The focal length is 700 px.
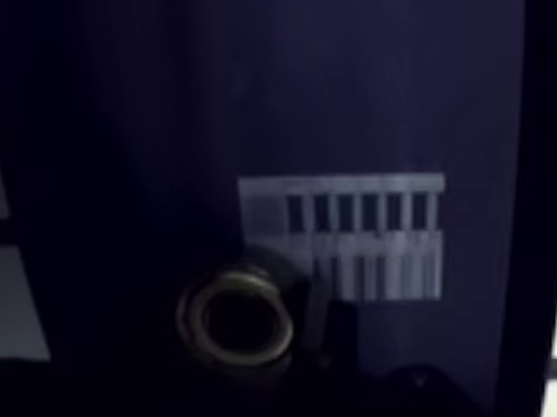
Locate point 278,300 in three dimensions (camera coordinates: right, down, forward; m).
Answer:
(0.000, 0.023, 0.172)

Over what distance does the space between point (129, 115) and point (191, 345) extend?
0.062 meters

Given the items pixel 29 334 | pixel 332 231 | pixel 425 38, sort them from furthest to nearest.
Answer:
pixel 29 334 > pixel 332 231 > pixel 425 38

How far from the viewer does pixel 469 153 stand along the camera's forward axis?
16.1cm

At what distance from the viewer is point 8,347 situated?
0.209m

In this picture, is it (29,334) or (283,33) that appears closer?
(283,33)

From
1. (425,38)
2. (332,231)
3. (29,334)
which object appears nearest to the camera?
(425,38)

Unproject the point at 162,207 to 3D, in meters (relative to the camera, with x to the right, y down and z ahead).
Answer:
(-0.029, 0.000, 0.175)

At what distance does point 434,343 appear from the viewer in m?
0.185

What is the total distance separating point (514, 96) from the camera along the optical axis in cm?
15.4

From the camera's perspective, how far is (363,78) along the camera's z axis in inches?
6.17

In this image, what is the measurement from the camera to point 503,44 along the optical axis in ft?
0.490

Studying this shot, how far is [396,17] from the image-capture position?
0.492ft

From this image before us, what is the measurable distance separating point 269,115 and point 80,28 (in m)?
0.050

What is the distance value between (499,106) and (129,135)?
0.089 meters

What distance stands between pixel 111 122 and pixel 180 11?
3.2 centimetres

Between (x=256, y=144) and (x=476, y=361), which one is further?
(x=476, y=361)

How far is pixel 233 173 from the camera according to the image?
0.170 meters

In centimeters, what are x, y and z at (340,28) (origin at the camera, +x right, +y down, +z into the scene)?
(1.3, -4.1, 15.2)

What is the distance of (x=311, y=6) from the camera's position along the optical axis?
0.495 feet

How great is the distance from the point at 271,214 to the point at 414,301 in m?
0.044

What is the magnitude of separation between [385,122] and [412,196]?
0.066 feet

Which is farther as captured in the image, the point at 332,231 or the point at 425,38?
the point at 332,231
